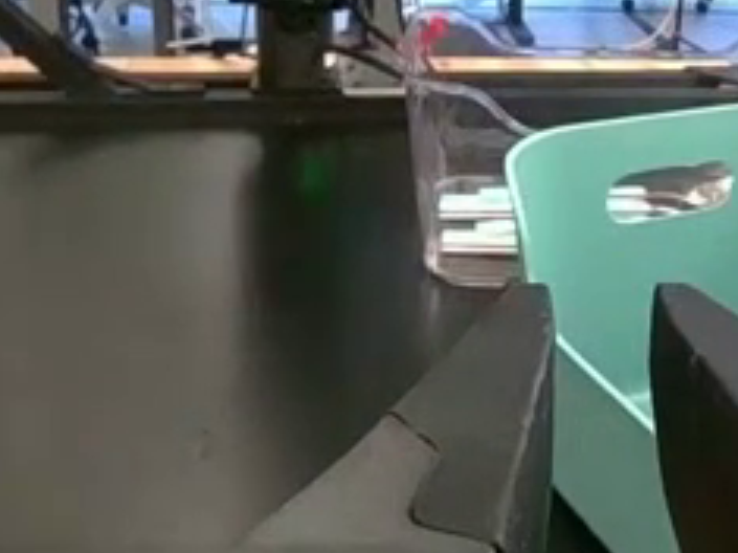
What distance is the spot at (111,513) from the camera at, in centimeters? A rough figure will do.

35 cm

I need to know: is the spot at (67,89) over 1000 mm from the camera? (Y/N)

N

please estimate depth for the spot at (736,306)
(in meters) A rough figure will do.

0.42 m

